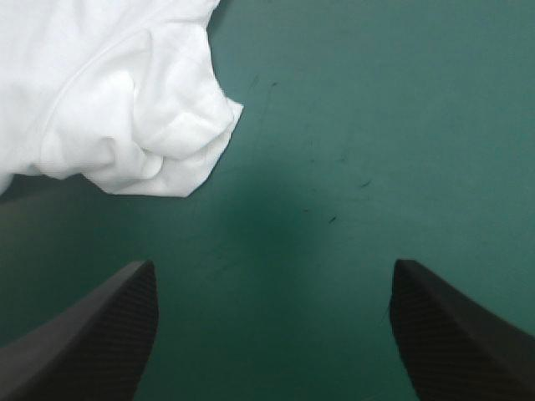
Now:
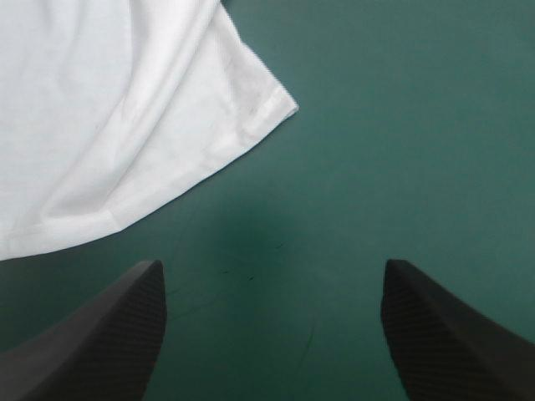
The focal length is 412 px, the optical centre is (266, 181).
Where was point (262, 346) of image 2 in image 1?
[351, 289]
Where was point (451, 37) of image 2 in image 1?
out of view
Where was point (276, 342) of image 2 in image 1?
[365, 286]
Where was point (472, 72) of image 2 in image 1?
out of view
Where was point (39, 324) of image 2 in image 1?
[112, 257]
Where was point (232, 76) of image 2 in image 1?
out of view
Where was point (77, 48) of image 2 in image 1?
out of view
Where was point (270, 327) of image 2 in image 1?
[359, 268]
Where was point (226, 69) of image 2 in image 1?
out of view
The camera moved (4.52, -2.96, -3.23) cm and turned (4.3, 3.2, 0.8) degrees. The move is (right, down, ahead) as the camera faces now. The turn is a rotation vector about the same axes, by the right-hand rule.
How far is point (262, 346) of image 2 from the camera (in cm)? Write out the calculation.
Same point in image 1: (351, 289)
Lens distortion: small
Without the rotation = (351, 289) rotated by (-4.3, -3.2, -0.8) degrees = (331, 320)
Disparity in x = 331 − 262 = 69 px
Pixels from centre = 331 − 266 = 65 px
Depth = (focal length × move right − pixels from centre × move ahead) / disparity = (412 × 4.52 − 65 × (-3.23)) / 69 = (1862.24 − (-209.95)) / 69 = 2072.19 / 69 = 30.0 cm
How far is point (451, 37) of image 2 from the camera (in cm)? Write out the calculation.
Same point in image 1: out of view, so can't triangulate
Depth by eye ≈ 33.7 cm
